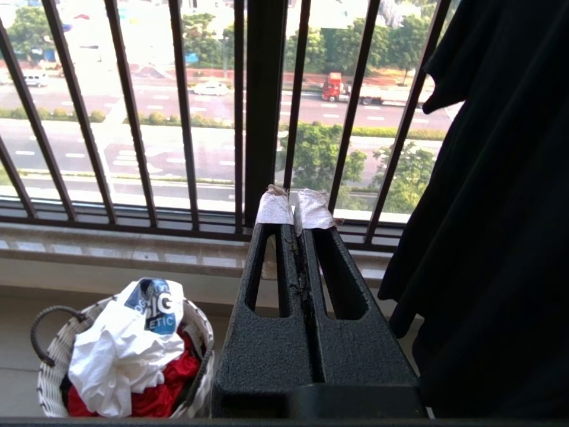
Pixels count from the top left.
[request] From where this photo was taken, how far away is the spot at (134, 230) (millimetres)? Roughly is fine.
[reply] around 1129 millimetres
[request] What is the distance between the camera and the spot at (134, 292) (millimetres)? Roughly is fine.
[reply] around 777 millimetres
[request] Less than 2000 millimetres between the lens and the spot at (200, 231)? Return a boolean.
[reply] true
[request] Compute the depth difference, the spot at (109, 295) minus the spot at (208, 177). Measure in millimetres. Roughly is fine.
[reply] around 164 millimetres
[request] How far away from the viewer does the spot at (476, 367) sit (millimetres)? Roughly is fine.
[reply] around 451 millimetres
[request] Let me know the depth of the spot at (25, 191). Measure in millimetres. Roughly is fine.
[reply] around 1046 millimetres
[request] how far between the spot at (25, 191) and the spot at (476, 367)
Measure in millimetres. Roughly is fine.
[reply] around 1161 millimetres
[request] Compute the norm of the vector from the spot at (134, 292) to the spot at (208, 177). Measure in millimetres. Roughly is fine.
[reply] around 405 millimetres
